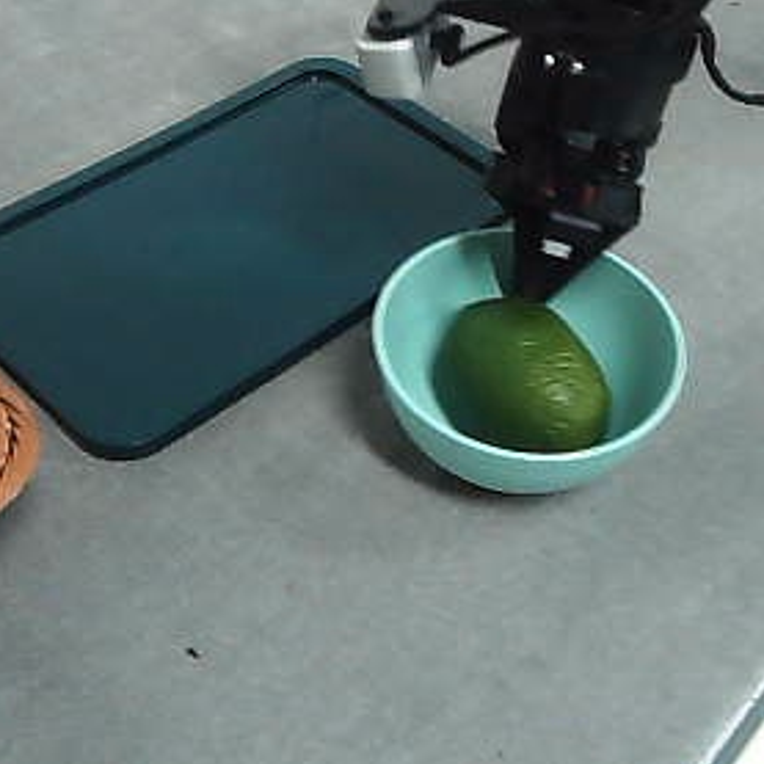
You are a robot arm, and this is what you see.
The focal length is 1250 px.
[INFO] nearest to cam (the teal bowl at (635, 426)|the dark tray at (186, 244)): The teal bowl.
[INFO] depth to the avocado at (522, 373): 48.4cm.
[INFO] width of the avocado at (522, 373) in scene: 7.5cm.
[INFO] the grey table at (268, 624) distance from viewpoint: 45.6cm.
